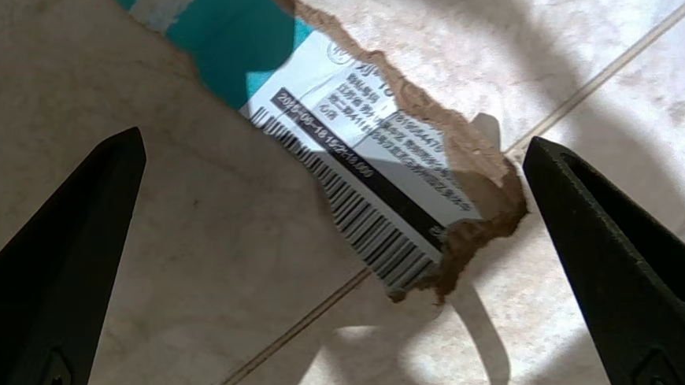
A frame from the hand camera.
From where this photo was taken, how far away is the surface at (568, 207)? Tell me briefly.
Close to 0.10 m.
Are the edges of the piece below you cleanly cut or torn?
Torn and ragged
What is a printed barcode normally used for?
Being scanned to identify an item
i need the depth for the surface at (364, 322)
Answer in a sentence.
The surface at (364, 322) sits about 0.15 m away.
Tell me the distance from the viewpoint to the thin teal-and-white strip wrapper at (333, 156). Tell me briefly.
About 0.13 m.
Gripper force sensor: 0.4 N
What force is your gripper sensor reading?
0.4 N
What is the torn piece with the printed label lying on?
It is lying on the tiled floor.
